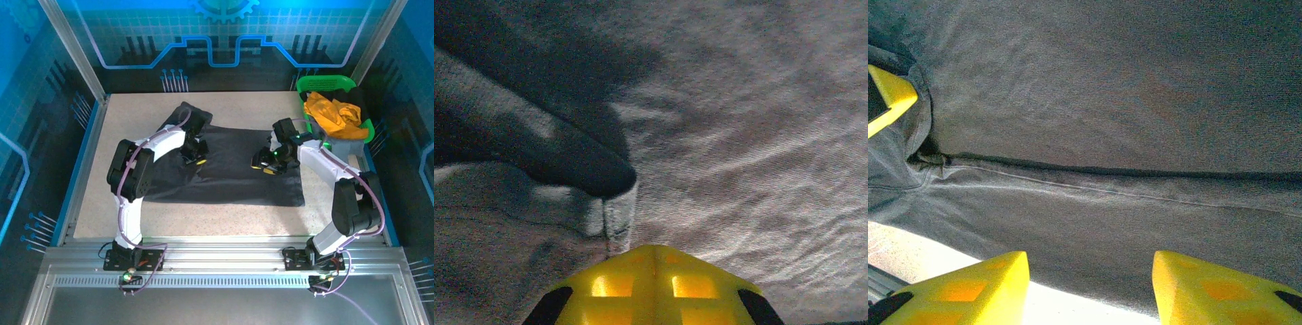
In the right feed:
forward TCP travel left to the hem near (1092, 182) = 9.9 centimeters
